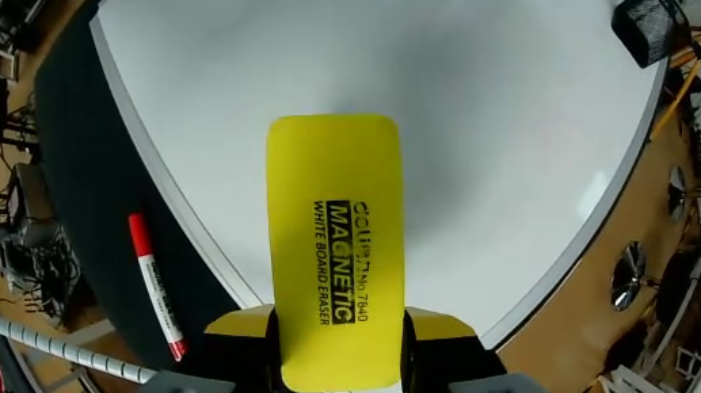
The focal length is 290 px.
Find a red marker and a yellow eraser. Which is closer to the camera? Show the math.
Red marker: at (160, 301), depth ≈ 19.4 cm
Yellow eraser: at (335, 170), depth ≈ 9.4 cm
Depths: 9.4 < 19.4
Closer: yellow eraser
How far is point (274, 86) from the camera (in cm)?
20.0
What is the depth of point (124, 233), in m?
0.209
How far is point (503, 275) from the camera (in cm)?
18.4
